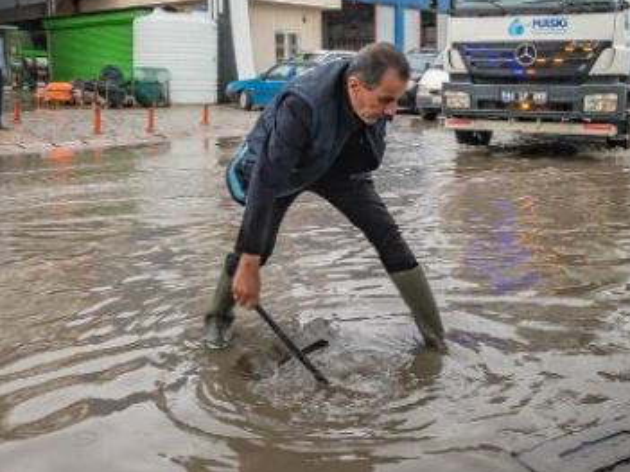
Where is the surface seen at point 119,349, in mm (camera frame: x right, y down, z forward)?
(-922, 524, 3929)

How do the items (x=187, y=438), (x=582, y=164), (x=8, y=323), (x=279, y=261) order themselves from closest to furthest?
(x=187, y=438) → (x=8, y=323) → (x=279, y=261) → (x=582, y=164)

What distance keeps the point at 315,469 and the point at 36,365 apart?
1585 millimetres

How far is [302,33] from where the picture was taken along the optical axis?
29802 mm

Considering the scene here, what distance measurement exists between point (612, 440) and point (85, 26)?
74.5 ft

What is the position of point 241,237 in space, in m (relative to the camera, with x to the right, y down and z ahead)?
(-0.30, 0.00, 3.36)

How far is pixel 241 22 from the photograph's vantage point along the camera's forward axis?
23124 mm

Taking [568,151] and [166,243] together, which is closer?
[166,243]

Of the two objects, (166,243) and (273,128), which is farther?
(166,243)

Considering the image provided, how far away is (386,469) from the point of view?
278 centimetres

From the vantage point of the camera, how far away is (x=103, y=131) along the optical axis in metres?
14.9

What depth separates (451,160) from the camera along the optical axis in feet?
35.7

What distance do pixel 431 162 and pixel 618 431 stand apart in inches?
312

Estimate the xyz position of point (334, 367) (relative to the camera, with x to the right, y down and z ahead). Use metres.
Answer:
(0.09, 0.57, 3.67)

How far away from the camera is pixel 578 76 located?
10.1 meters

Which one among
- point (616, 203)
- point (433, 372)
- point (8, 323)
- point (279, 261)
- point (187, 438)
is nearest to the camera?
point (187, 438)

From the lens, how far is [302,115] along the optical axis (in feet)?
10.5

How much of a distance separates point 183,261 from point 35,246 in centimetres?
132

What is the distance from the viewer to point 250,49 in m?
23.3

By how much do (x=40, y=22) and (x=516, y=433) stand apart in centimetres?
2452

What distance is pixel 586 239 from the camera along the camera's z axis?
241 inches

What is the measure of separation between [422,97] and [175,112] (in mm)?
6474

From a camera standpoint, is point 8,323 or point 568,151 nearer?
point 8,323
